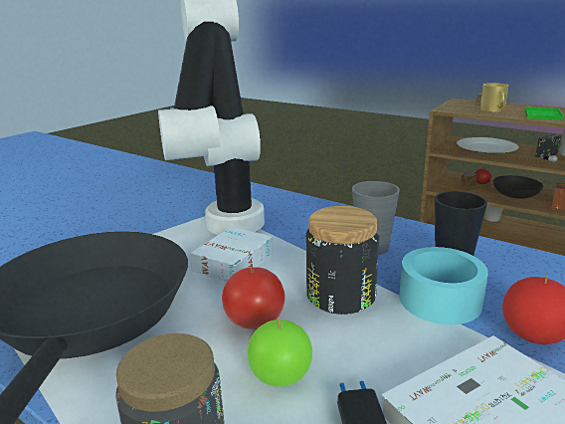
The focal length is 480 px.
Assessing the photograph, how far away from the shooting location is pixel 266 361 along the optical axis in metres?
0.438

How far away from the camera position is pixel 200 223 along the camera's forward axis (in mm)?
821

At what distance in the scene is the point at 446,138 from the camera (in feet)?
6.252

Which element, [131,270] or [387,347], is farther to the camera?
[131,270]

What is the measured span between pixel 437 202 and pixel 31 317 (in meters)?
0.516

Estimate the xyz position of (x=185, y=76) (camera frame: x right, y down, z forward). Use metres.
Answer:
(-0.144, -0.202, 0.719)

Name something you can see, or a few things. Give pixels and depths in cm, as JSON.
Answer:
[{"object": "pan", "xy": [73, 304], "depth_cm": 60.1}, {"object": "box", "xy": [232, 253], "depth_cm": 65.8}, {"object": "plug", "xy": [362, 417], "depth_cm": 40.1}]

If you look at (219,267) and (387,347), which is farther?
(219,267)

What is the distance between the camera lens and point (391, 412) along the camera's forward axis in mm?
414

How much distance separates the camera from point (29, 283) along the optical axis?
63.0cm

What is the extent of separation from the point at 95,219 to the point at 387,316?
543 mm

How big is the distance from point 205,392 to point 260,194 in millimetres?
617

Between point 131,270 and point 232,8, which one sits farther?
point 232,8

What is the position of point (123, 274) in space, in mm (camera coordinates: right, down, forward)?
(-216, 85, 664)

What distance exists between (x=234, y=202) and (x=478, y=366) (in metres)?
0.438

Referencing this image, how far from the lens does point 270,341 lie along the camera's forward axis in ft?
1.455

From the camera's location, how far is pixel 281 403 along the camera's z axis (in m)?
0.446

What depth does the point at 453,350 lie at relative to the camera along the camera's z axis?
504mm
